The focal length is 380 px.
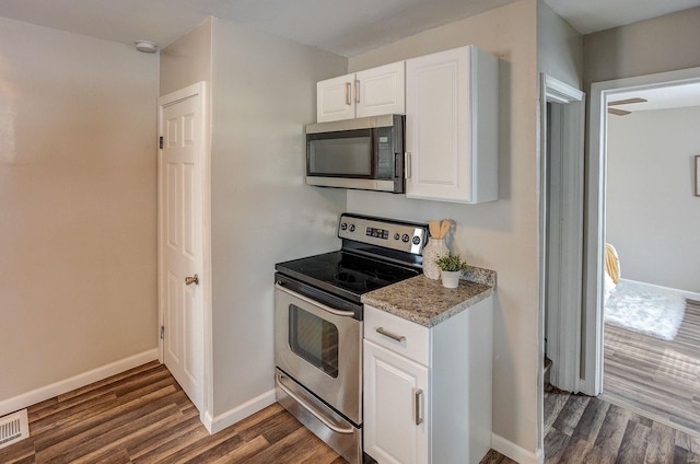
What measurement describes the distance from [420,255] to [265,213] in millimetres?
995

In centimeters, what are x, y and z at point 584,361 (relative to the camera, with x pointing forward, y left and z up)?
(258, -160, -88)

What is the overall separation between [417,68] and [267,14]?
86 cm

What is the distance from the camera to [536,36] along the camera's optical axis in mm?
1813

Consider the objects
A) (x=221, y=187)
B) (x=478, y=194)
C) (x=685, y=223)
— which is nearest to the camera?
(x=478, y=194)

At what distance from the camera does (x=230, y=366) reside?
2283mm

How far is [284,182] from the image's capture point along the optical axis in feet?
8.06

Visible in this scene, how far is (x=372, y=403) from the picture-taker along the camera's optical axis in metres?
1.88

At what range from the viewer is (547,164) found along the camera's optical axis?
255 centimetres

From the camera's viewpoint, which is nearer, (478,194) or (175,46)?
(478,194)

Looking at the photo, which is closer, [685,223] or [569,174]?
[569,174]

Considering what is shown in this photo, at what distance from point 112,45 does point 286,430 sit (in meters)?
2.72

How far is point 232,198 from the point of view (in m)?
2.21

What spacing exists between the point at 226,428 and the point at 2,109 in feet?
7.45

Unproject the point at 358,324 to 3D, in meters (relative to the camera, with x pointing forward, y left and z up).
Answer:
(1.90, -0.04, -0.46)

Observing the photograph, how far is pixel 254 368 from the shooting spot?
2.40 metres

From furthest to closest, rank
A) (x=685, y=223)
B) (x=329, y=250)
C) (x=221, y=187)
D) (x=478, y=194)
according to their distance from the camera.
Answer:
(x=685, y=223) → (x=329, y=250) → (x=221, y=187) → (x=478, y=194)

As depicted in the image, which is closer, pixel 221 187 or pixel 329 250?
pixel 221 187

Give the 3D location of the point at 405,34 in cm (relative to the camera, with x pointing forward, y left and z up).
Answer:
(228, -33, 119)

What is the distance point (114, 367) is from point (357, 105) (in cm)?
253

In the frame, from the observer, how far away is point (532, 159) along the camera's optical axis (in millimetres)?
1855

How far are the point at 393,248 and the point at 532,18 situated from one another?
142 centimetres

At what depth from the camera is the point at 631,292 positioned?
473cm
